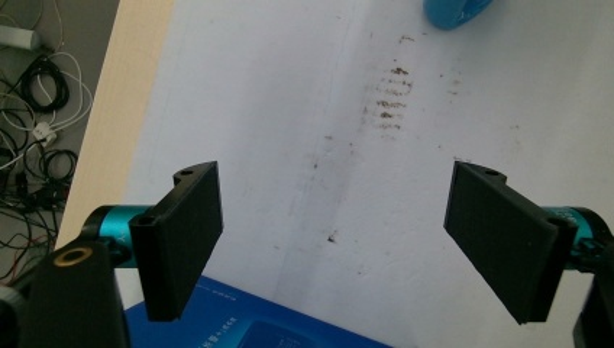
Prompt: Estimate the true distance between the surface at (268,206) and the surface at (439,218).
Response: It's about 17.1 cm.

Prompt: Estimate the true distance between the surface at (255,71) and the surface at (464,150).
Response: It's about 22.6 cm.

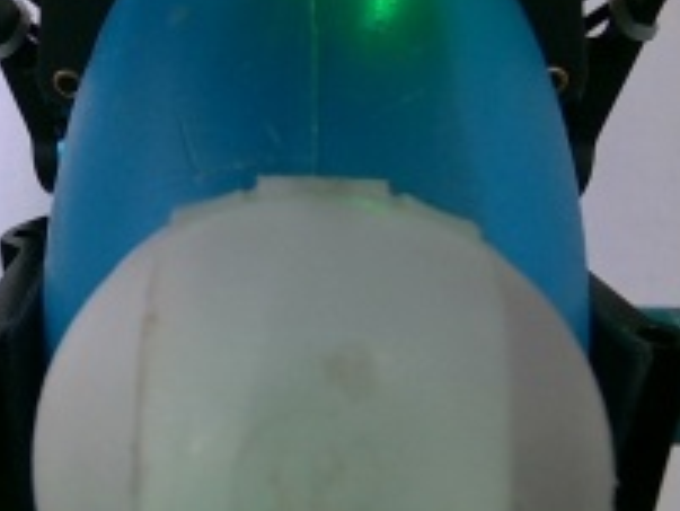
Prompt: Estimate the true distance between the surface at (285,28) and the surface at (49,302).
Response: It's about 4.1 cm.

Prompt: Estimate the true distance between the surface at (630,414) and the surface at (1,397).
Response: It's about 6.9 cm.

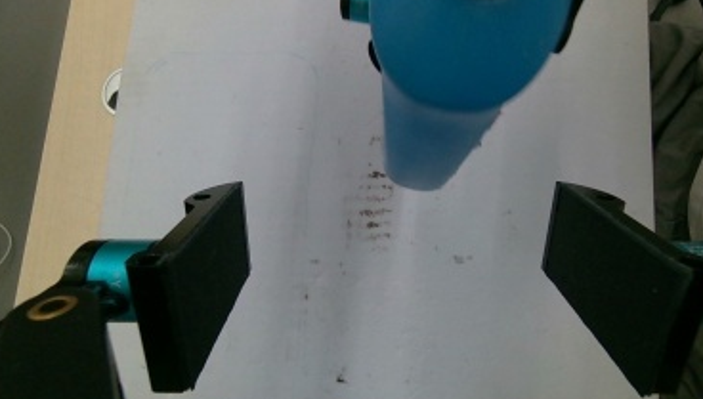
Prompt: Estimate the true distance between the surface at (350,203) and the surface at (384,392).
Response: It's about 16.5 cm.

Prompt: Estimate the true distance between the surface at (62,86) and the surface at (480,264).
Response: It's about 47.1 cm.

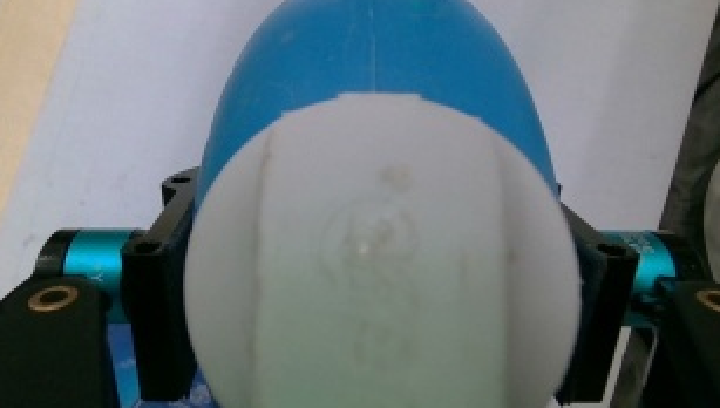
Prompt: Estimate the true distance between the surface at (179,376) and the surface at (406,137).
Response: It's about 5.5 cm.

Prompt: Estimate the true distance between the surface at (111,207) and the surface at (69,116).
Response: It's about 8.9 cm.

